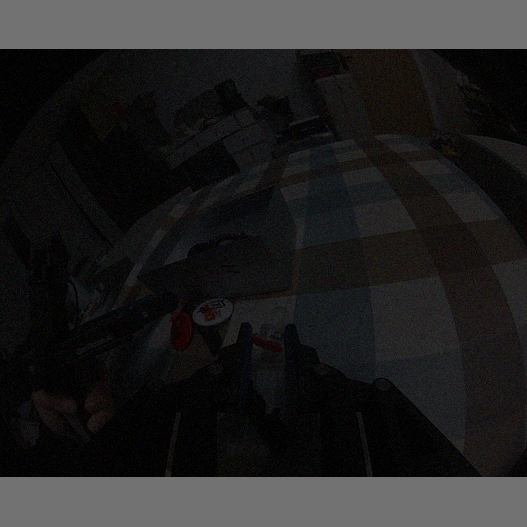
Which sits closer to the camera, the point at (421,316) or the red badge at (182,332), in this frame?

the point at (421,316)

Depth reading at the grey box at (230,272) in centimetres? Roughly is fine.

18 centimetres

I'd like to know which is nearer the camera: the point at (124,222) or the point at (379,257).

the point at (379,257)

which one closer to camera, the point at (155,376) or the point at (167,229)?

the point at (155,376)

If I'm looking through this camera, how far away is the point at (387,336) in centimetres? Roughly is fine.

12 centimetres

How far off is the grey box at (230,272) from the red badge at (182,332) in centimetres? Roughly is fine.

8 centimetres

